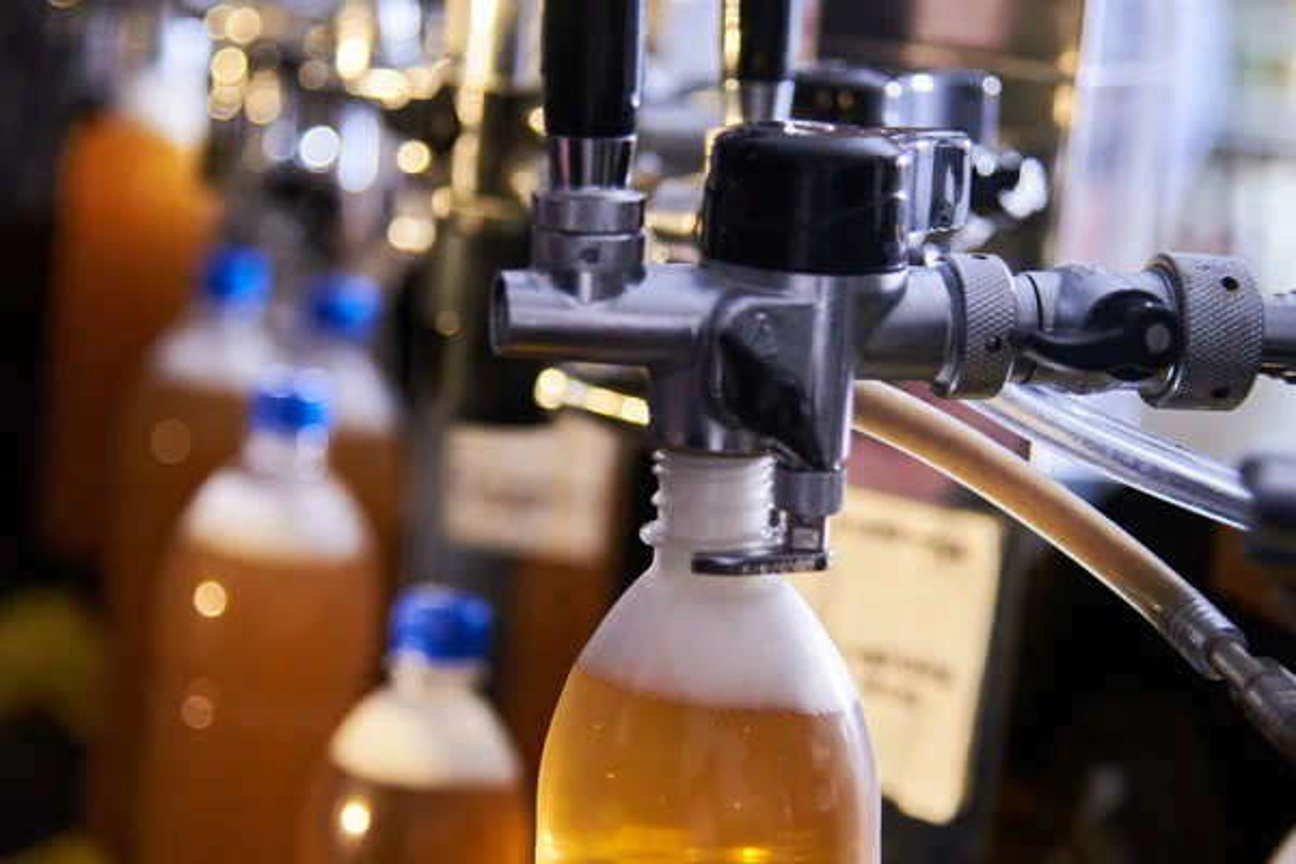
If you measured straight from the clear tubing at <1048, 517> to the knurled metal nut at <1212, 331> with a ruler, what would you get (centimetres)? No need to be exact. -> 8 cm.
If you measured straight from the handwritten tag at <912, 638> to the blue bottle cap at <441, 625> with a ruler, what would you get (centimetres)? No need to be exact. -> 16 cm.
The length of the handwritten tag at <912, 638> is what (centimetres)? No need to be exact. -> 9 cm.
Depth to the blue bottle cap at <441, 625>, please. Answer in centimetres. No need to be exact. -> 96 cm.
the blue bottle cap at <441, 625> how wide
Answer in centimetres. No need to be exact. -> 3 cm.
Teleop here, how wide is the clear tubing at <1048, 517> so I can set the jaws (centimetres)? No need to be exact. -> 1 cm.
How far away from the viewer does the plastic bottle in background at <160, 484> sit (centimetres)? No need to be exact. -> 143 cm.
